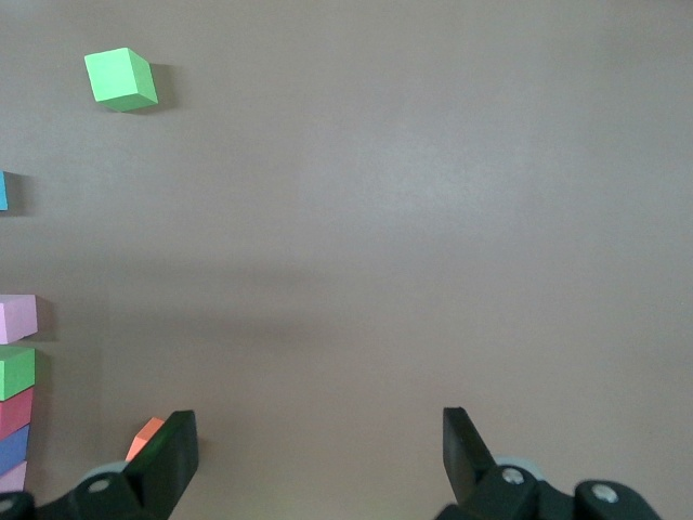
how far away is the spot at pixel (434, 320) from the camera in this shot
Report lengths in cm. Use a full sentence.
The estimated depth of the spot at pixel (434, 320) from the camera is 65.2 centimetres.
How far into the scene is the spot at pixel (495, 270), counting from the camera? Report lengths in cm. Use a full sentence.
Looking through the camera, the spot at pixel (495, 270) is about 64.0 centimetres away.
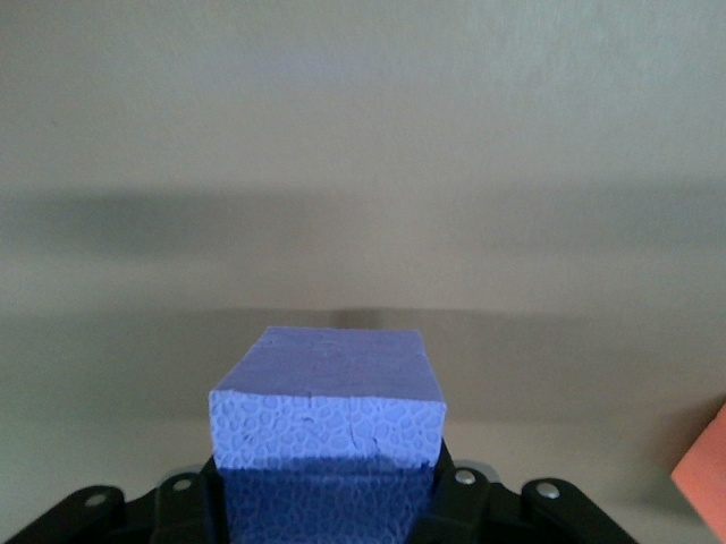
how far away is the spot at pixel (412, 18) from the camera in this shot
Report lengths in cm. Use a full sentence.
The estimated depth of the spot at pixel (412, 18) from the camera is 17.1 centimetres.
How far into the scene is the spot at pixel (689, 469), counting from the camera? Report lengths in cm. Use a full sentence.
Looking through the camera, the spot at pixel (689, 469) is about 22.8 centimetres away.
